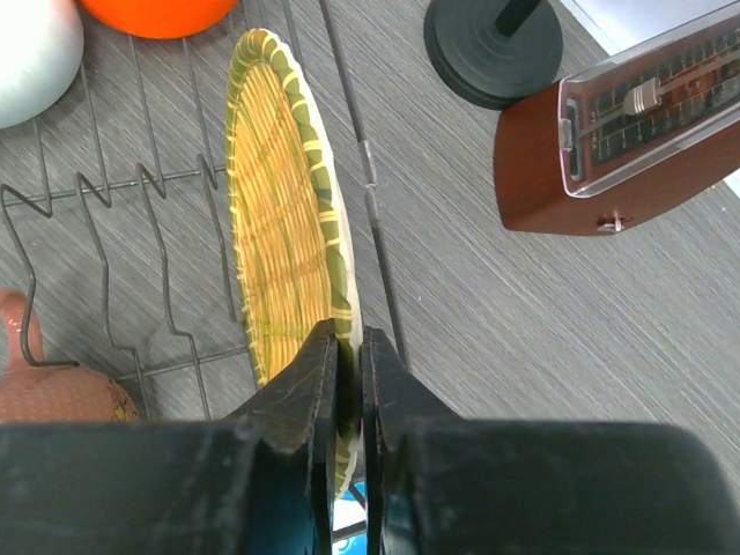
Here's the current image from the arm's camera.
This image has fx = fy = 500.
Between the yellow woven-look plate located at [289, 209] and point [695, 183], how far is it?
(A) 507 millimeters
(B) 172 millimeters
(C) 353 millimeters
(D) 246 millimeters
(D) 246 millimeters
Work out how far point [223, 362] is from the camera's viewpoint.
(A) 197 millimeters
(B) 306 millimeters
(B) 306 millimeters
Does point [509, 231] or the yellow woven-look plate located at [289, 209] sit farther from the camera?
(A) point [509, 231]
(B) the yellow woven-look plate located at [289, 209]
(A) point [509, 231]
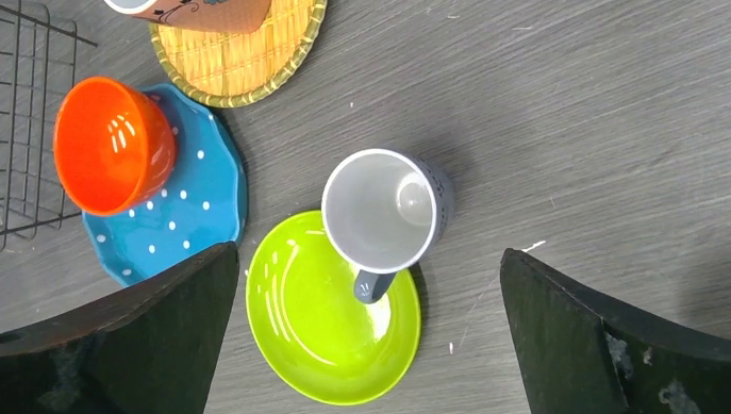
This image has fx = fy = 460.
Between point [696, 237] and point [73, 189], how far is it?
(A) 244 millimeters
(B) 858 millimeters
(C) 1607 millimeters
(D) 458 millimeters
(D) 458 millimeters
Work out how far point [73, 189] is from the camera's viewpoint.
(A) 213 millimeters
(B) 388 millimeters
(B) 388 millimeters
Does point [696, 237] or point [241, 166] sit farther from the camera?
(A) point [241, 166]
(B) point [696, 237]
(A) point [241, 166]
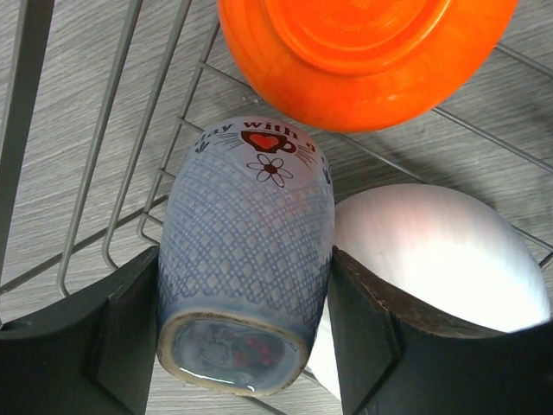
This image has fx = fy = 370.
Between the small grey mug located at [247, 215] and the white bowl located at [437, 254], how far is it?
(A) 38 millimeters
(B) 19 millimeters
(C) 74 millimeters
(C) 74 millimeters
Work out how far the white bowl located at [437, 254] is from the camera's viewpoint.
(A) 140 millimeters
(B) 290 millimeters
(A) 140 millimeters
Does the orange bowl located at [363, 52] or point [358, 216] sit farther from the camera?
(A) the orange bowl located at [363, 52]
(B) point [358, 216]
(B) point [358, 216]
